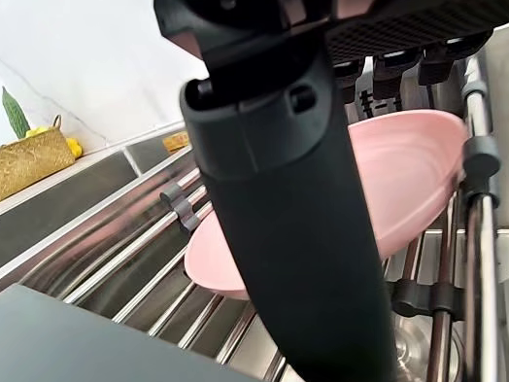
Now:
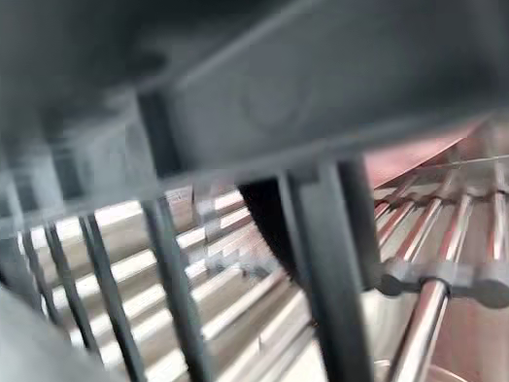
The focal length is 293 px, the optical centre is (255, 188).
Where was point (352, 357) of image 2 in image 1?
moved
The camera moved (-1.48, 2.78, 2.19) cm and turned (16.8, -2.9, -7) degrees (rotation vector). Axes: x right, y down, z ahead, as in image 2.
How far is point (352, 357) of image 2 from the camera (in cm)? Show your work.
In image 1: it moved, so can't triangulate
Estimated depth ≈ 5.5 cm
